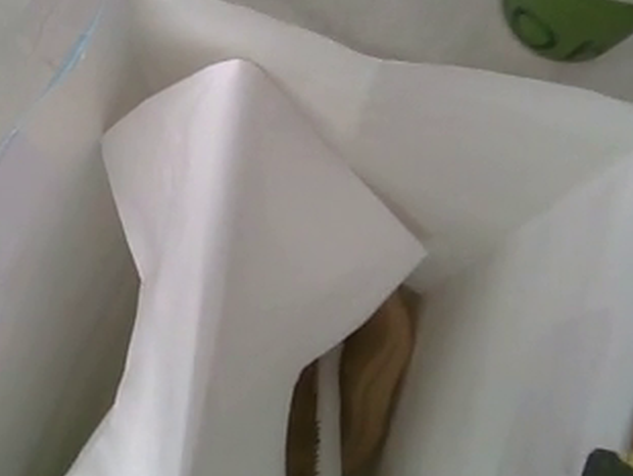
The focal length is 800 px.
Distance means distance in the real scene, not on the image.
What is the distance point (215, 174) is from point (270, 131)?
2.1 cm

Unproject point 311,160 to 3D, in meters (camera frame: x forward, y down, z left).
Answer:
(0.198, -0.019, 0.002)

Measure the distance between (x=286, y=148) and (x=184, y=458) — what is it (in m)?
0.074

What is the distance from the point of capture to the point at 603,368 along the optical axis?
0.487ft

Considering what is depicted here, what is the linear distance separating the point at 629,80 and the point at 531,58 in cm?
5.2

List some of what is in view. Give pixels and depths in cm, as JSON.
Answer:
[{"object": "paper bag", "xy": [531, 235], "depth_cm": 21.1}]

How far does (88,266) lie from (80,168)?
0.142 feet

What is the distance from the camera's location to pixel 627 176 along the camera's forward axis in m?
0.160

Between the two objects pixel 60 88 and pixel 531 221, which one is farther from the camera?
pixel 531 221

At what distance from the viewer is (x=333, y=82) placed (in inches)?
6.39

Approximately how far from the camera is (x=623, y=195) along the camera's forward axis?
160mm

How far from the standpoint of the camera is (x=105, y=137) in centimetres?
19.0

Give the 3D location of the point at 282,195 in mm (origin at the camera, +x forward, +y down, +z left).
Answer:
(194, -10, 8)

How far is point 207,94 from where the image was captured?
16.4cm

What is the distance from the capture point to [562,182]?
0.594 ft

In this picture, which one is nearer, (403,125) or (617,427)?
(617,427)

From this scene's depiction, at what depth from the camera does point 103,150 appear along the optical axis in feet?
0.631

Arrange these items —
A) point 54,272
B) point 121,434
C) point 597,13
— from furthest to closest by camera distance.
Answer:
point 597,13, point 54,272, point 121,434
